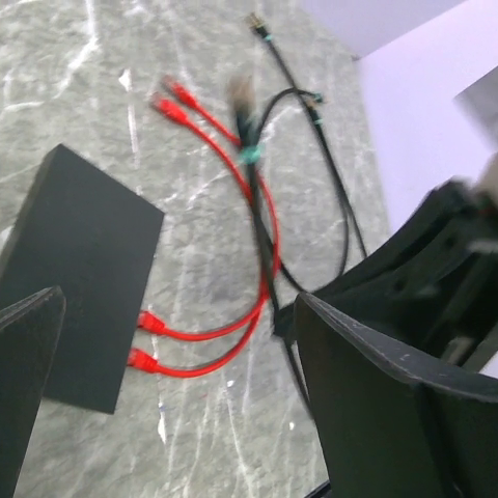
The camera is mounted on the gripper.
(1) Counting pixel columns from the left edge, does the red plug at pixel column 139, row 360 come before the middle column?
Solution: Yes
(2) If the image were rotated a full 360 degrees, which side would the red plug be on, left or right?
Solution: Left
